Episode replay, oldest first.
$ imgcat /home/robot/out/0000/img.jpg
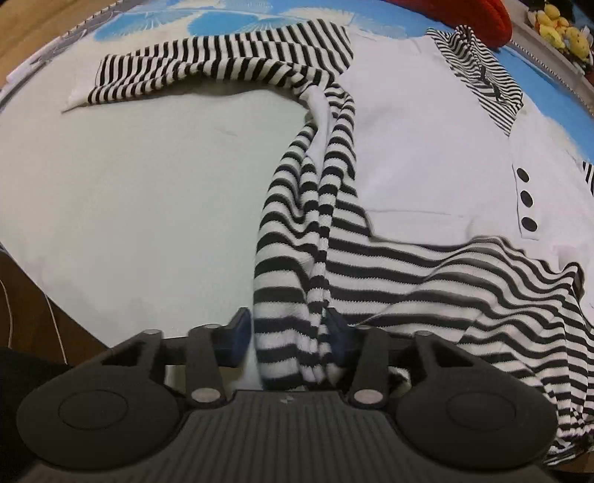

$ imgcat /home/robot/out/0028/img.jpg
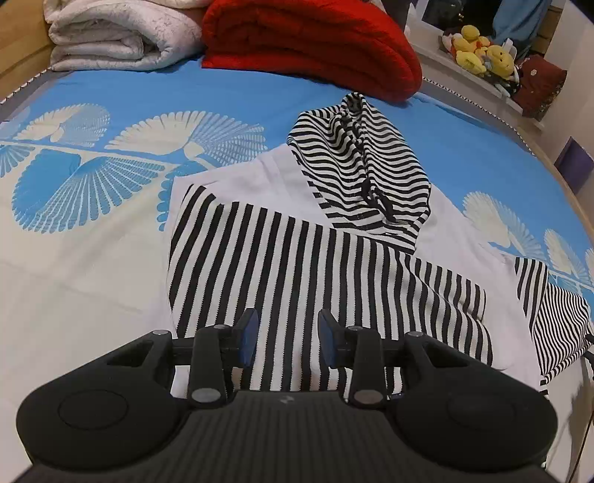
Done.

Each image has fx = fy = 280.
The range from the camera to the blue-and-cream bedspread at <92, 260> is 24 cm.
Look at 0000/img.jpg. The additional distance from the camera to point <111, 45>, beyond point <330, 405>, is 22 cm.
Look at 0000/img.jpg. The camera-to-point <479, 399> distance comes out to 5 cm.
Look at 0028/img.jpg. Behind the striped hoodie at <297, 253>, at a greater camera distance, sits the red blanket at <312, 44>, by 24 cm.
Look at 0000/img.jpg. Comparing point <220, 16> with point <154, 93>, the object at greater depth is point <220, 16>.
